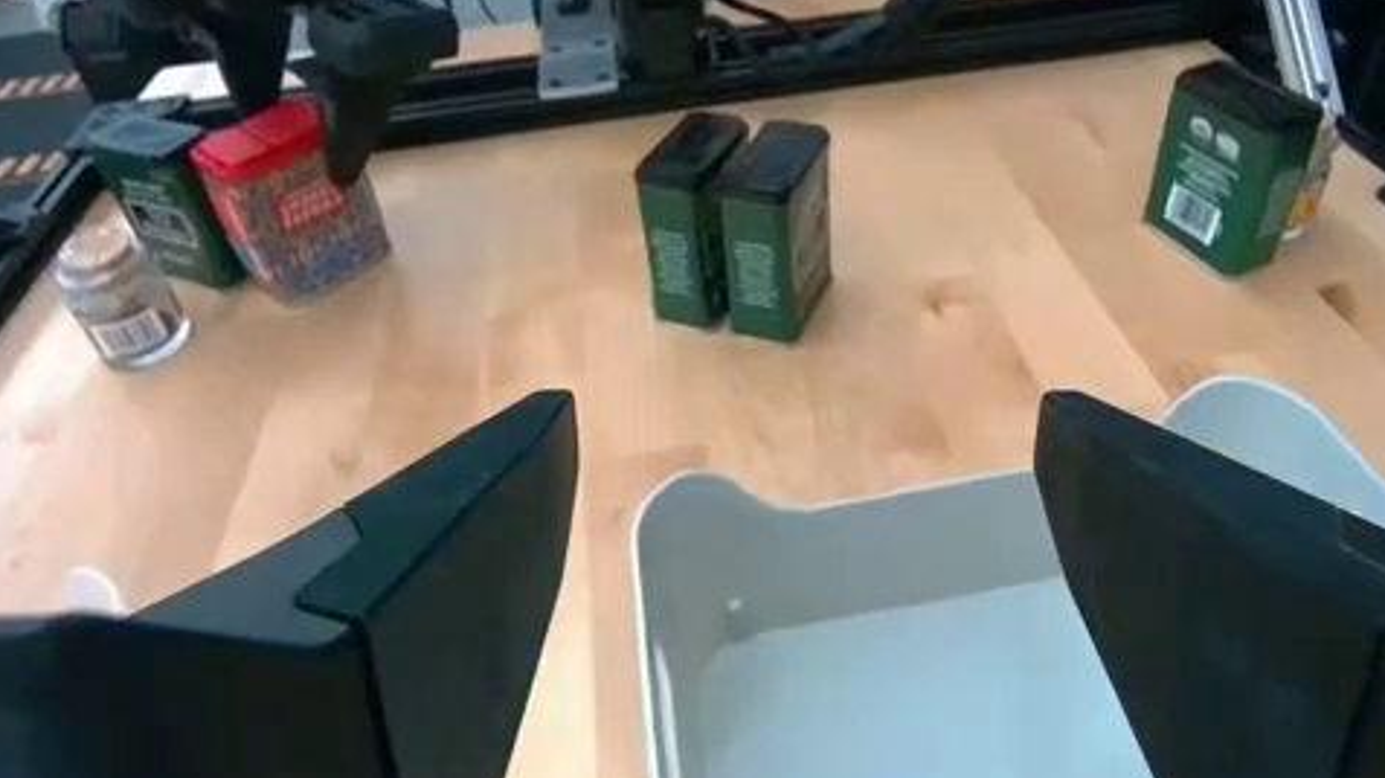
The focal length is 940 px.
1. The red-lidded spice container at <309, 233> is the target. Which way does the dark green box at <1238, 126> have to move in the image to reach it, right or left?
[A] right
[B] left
B
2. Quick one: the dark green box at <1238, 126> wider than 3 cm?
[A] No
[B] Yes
B
